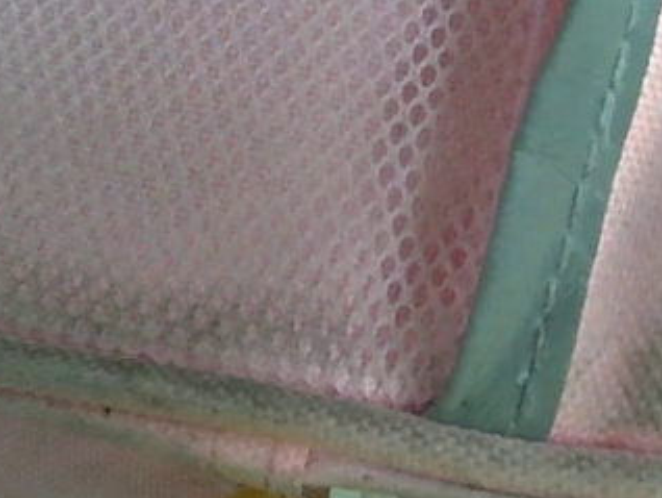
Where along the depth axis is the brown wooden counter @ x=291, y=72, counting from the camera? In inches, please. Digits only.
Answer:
Not in this picture
flat grey-green trim strip visible? (Y/N)
Answer:
Y
